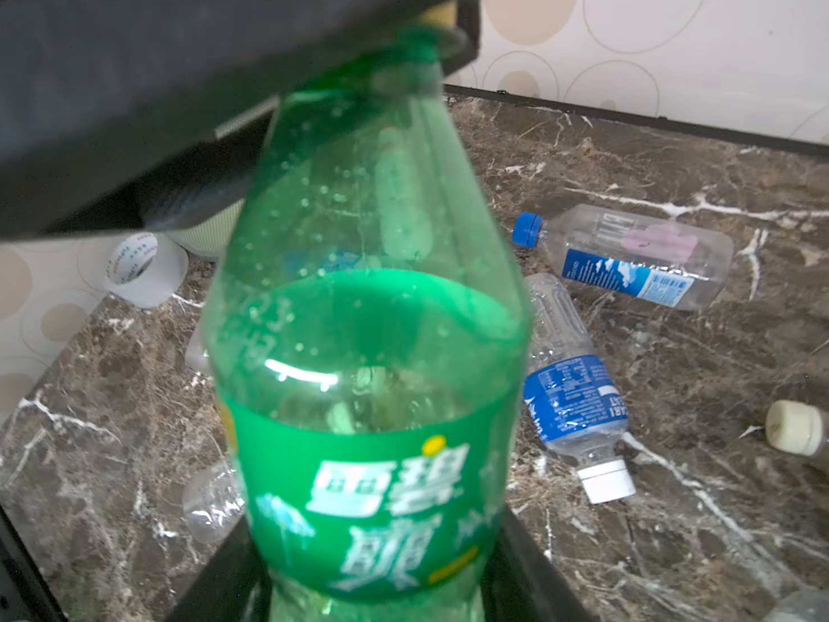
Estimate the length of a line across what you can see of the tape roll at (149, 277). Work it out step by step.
Physical size ~ 10.4 cm
Opposite edges: (112, 251), (178, 286)
Size in pixels = sqrt((178 - 112)**2 + (286 - 251)**2) = 75 px
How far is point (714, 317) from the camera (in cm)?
32.2
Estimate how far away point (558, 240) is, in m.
0.34
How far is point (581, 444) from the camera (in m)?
0.27
